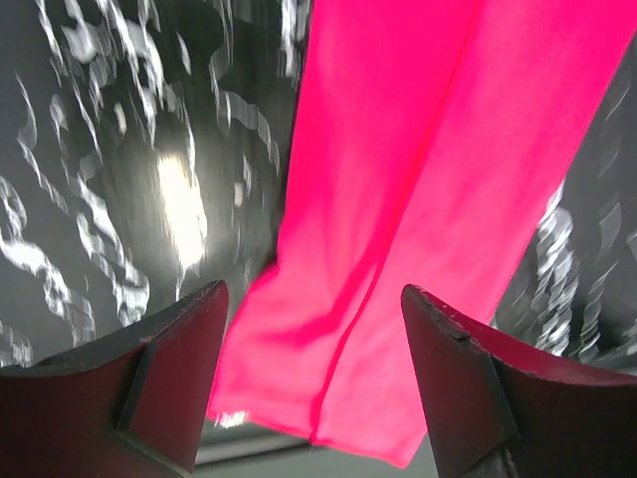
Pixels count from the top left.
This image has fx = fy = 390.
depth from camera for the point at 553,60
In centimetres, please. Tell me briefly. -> About 27.0 cm from the camera.
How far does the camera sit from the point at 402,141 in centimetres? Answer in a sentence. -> It's 27.4 cm away.
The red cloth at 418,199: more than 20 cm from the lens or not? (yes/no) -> yes
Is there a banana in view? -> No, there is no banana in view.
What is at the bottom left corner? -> It is a dark gripper finger.
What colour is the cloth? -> The cloth is bright pinkish red.
